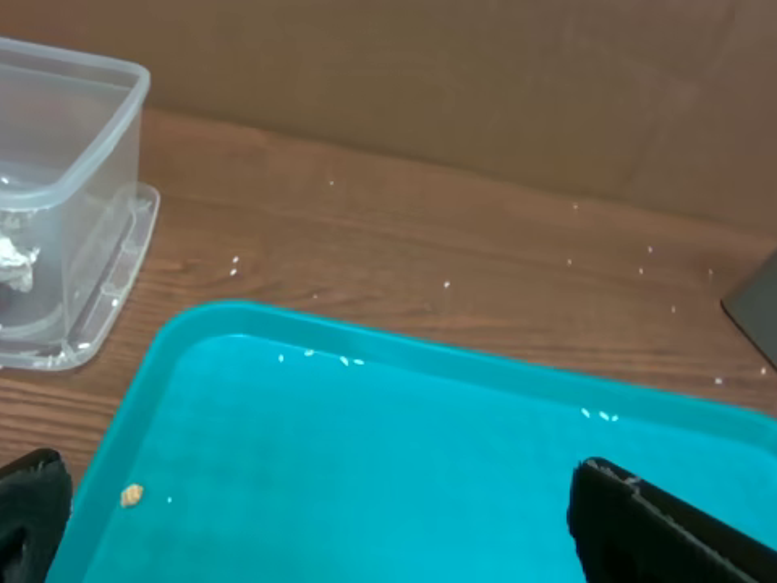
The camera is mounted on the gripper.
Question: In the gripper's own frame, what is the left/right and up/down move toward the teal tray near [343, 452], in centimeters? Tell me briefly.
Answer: You'd move 1.1 cm right and 12.0 cm down.

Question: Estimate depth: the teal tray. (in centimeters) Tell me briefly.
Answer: I'd estimate 27.0 cm.

